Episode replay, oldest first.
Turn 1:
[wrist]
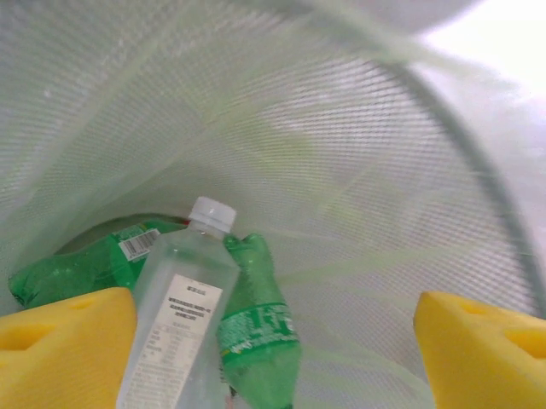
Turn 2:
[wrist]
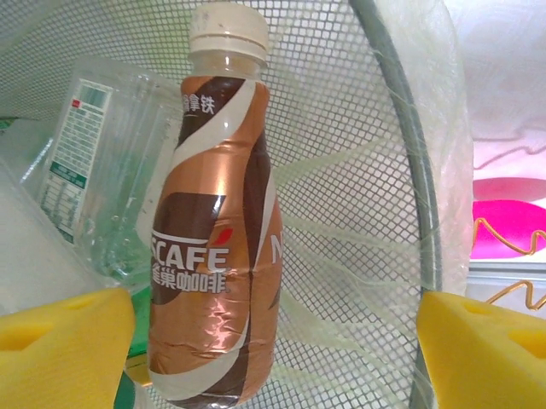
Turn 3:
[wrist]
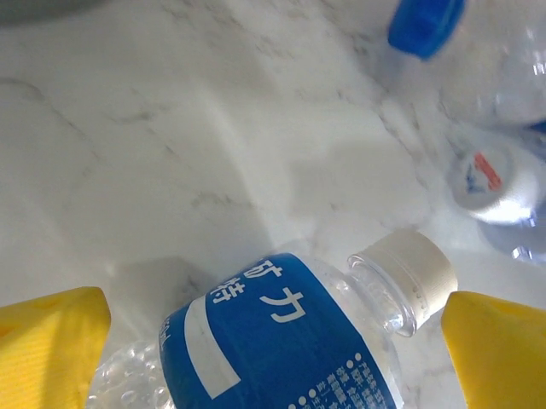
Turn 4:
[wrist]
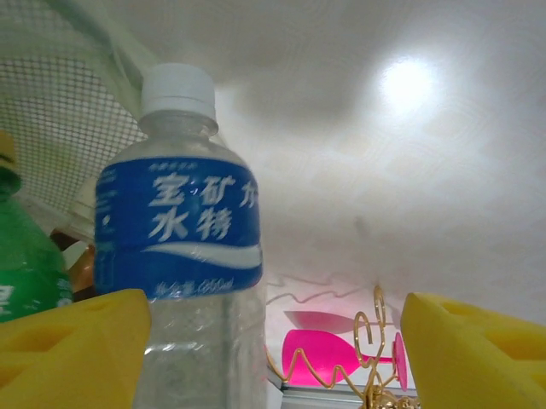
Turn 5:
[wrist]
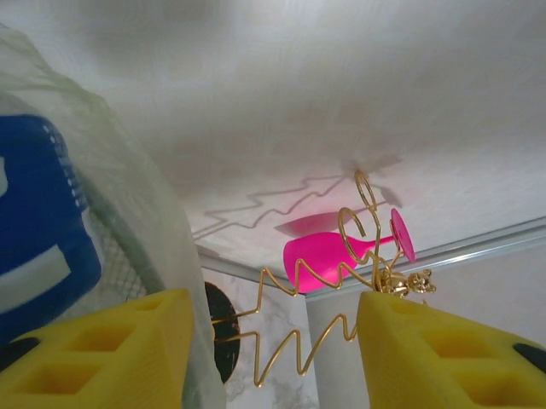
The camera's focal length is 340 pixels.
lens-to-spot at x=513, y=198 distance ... 495 mm
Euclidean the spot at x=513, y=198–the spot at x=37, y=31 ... 591 mm
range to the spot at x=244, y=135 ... 311 mm
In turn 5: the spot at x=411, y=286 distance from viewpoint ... 336 mm
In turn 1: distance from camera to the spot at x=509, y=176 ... 143 mm
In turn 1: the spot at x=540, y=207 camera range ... 143 mm
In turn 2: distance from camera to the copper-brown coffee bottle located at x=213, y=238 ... 126 mm
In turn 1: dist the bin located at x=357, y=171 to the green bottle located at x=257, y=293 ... 127 mm
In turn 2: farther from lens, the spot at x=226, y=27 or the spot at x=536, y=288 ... The spot at x=536, y=288
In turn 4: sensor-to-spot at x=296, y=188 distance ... 333 mm
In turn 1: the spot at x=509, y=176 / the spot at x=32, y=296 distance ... 287 mm
